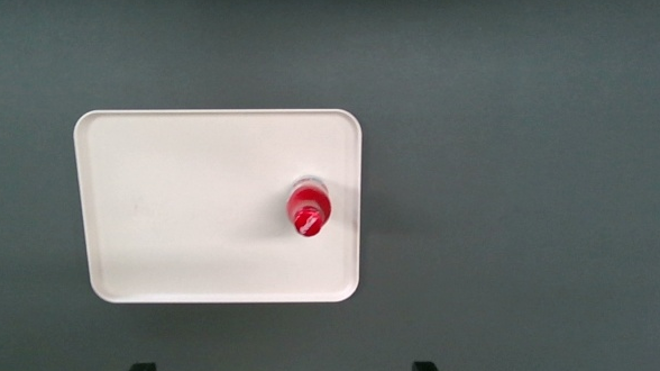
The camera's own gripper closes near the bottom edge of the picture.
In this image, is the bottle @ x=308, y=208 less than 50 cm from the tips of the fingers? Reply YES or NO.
YES
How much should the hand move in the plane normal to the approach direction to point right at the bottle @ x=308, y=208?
0.9 cm to the right, 2.9 cm up
